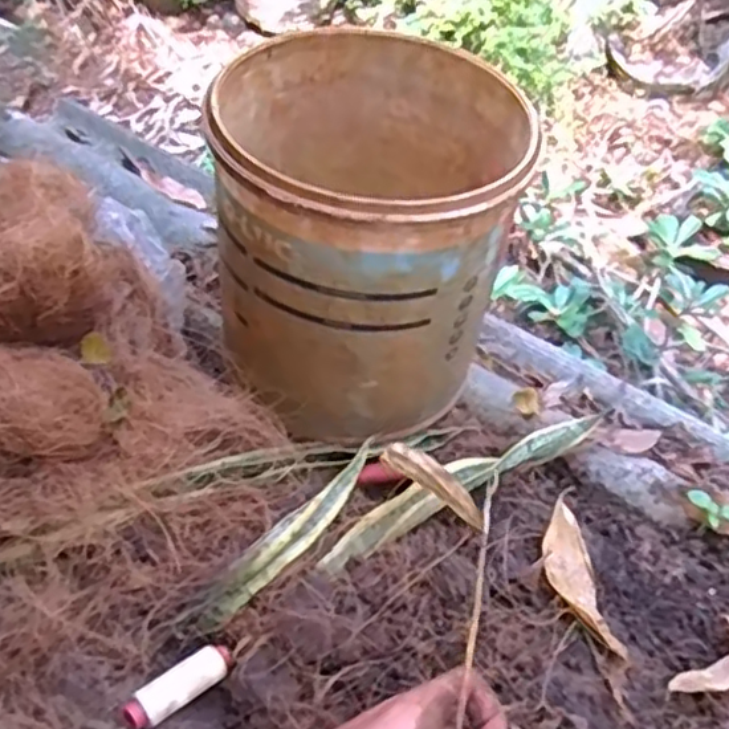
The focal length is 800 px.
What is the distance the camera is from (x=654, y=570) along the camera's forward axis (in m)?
0.48

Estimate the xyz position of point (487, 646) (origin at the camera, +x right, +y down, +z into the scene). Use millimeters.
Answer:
(65, 149, 422)

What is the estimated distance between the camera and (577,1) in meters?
1.91

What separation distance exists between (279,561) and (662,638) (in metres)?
0.22

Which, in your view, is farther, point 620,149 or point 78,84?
point 78,84

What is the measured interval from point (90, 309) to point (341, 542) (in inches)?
8.58

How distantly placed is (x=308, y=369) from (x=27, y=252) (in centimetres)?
16.9

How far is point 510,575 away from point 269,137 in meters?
0.31

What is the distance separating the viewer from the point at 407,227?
15.40 inches

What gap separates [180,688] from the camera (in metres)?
0.41

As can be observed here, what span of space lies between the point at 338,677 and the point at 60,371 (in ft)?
0.77

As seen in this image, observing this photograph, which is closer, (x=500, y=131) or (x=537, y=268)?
(x=500, y=131)

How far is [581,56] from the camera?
191.6 centimetres

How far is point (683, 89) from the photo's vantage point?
224.8 centimetres

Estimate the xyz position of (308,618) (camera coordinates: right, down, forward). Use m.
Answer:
(-0.029, 0.131, 0.412)

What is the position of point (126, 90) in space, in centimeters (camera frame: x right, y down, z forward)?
(-69.7, -80.1, 237.0)

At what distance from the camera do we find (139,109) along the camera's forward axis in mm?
2386

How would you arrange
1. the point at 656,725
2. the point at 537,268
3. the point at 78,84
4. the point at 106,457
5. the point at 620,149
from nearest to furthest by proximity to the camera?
1. the point at 656,725
2. the point at 106,457
3. the point at 537,268
4. the point at 620,149
5. the point at 78,84

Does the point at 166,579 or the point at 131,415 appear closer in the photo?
the point at 166,579

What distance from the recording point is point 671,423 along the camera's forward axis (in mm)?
557

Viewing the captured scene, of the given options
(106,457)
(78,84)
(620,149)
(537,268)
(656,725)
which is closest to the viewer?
(656,725)

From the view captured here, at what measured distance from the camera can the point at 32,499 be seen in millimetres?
446

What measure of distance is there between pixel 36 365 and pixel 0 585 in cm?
12.5
